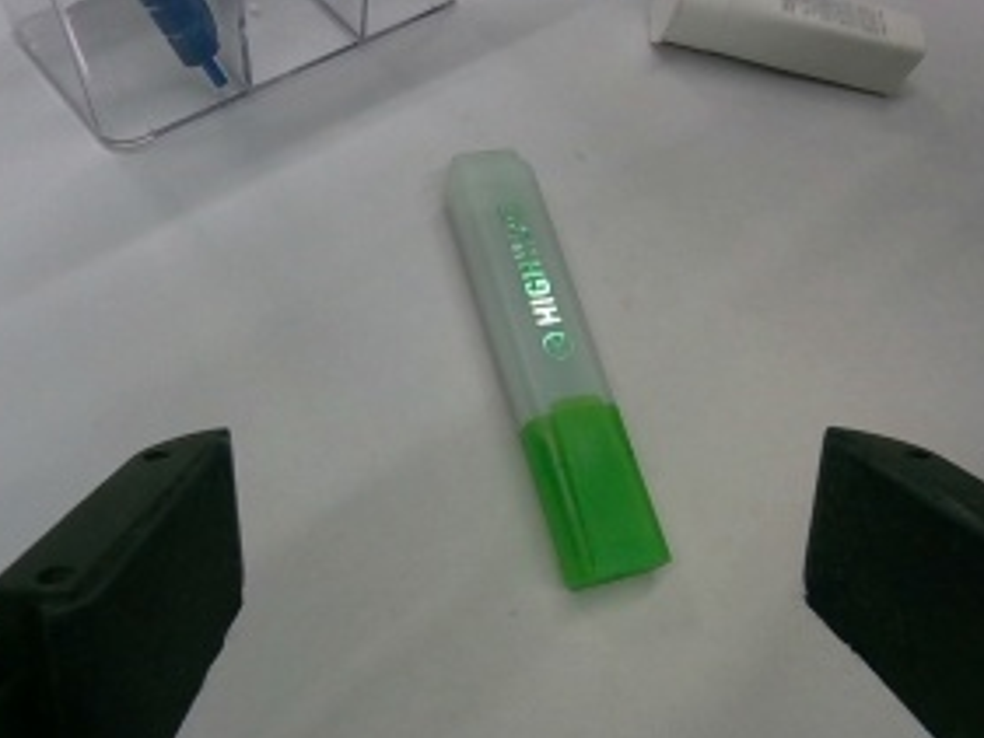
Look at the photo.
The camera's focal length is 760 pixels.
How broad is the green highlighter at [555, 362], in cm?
2.4 cm
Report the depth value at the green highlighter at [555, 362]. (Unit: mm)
185 mm
